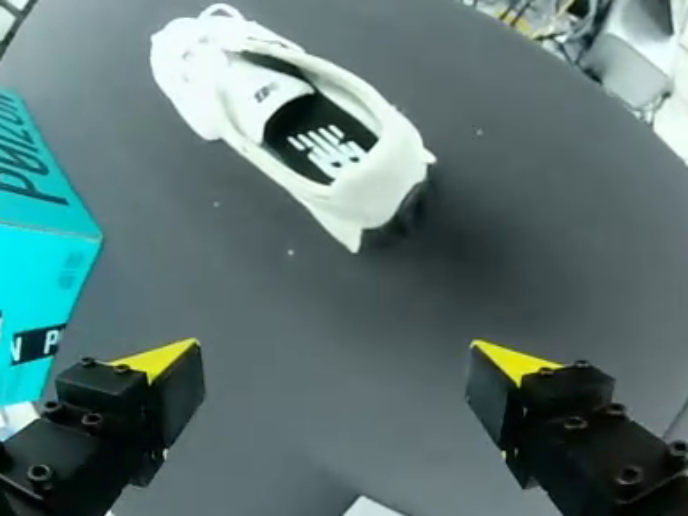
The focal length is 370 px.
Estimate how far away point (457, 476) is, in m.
0.228
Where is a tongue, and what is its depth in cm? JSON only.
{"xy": [257, 91], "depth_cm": 22.8}
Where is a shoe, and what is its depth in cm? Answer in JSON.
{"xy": [321, 133], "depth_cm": 25.9}
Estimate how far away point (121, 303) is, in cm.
32.1
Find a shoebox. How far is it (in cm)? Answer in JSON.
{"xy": [22, 271], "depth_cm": 24.8}
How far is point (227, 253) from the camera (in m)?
0.303
